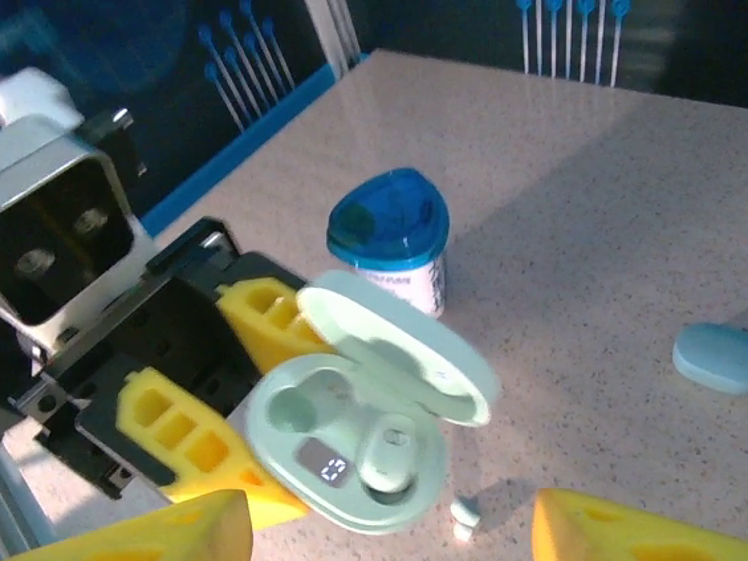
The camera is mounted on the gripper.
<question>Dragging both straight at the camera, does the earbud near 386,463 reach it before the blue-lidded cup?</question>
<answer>yes</answer>
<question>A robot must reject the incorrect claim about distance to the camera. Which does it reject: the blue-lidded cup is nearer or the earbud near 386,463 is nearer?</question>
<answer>the blue-lidded cup is nearer</answer>
